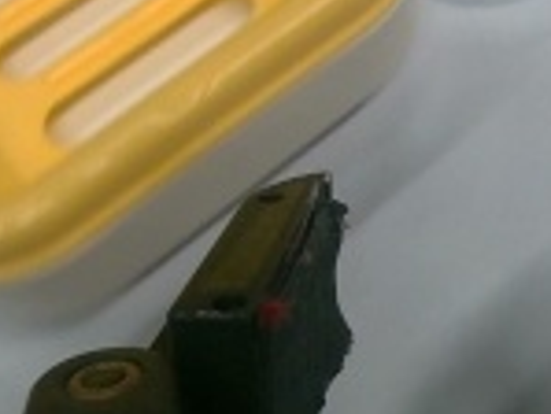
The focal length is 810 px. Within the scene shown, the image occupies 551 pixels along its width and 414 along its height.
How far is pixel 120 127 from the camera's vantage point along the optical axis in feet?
0.38

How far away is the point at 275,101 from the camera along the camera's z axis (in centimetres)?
12.1

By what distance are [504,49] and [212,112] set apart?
0.06m

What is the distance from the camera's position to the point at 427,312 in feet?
0.44

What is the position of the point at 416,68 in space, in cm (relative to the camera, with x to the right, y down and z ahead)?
(2.7, -2.6, 15.0)

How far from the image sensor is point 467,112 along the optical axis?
144mm

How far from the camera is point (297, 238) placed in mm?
88

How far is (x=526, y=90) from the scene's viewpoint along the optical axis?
144 millimetres

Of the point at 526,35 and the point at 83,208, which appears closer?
the point at 83,208

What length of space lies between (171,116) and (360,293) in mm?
45

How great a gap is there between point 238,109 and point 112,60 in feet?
0.14

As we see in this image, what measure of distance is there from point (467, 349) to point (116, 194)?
0.06 metres

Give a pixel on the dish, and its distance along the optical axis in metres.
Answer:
(27,9), 0.159 metres

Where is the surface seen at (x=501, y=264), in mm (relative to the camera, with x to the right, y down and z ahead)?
(38, 10, 133)

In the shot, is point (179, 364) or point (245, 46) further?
point (245, 46)

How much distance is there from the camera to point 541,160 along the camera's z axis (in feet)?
0.45

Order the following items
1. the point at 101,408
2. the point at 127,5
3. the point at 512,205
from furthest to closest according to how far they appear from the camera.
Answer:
the point at 127,5
the point at 512,205
the point at 101,408

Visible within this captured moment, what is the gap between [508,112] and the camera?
5.62 inches
